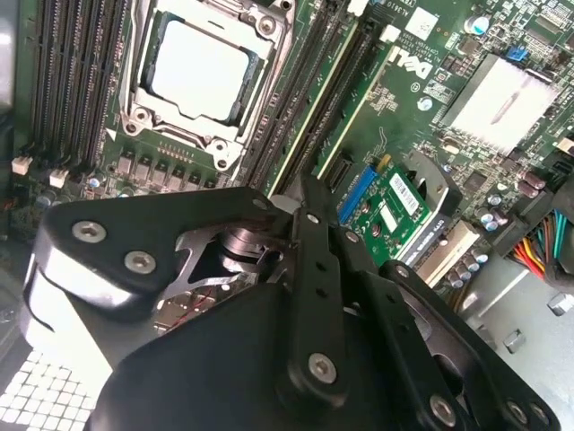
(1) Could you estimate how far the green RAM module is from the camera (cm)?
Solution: 18.6 centimetres
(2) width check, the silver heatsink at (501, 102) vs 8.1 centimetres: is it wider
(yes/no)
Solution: no
